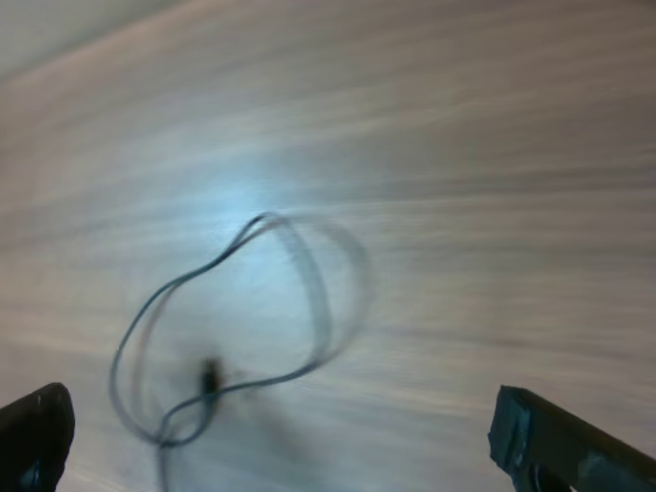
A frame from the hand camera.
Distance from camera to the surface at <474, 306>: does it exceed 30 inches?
no
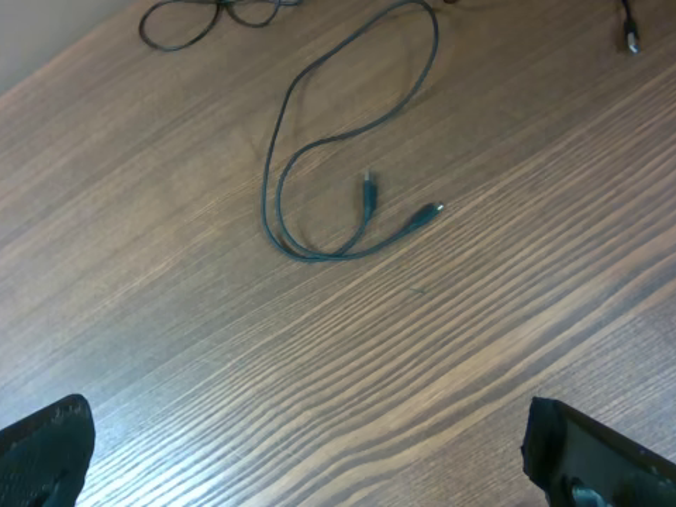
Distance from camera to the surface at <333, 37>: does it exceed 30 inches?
no
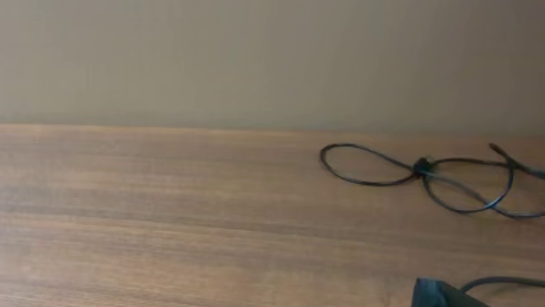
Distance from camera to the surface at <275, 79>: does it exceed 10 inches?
yes
